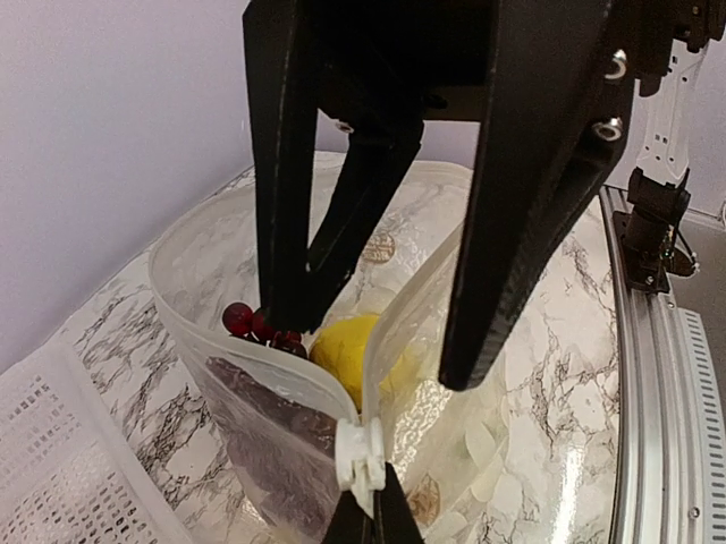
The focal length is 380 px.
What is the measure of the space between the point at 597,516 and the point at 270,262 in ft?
1.07

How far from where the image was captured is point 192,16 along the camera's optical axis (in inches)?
21.27

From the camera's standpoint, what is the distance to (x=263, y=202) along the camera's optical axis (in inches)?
3.02

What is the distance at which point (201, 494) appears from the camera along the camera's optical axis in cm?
27.4

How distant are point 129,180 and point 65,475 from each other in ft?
1.52

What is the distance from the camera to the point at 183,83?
1.900ft

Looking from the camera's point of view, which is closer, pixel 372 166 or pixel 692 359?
pixel 372 166

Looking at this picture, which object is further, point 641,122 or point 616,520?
point 641,122

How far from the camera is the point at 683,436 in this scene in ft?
0.88

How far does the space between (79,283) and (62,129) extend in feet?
0.79

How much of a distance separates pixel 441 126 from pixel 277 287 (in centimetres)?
71.9

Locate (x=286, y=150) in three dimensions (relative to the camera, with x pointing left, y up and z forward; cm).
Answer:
(1.7, 2.6, 7.4)

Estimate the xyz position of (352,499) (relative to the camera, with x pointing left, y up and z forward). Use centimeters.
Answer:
(0.4, -4.7, 7.3)

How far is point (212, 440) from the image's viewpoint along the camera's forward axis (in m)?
0.32

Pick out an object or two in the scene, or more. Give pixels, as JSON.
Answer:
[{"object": "white slider", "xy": [361, 453]}, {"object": "zipper", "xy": [261, 357]}]

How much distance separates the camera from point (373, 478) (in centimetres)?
7.5

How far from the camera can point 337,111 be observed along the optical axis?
9.6 centimetres

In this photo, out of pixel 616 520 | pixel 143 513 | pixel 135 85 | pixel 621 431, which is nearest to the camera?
pixel 616 520
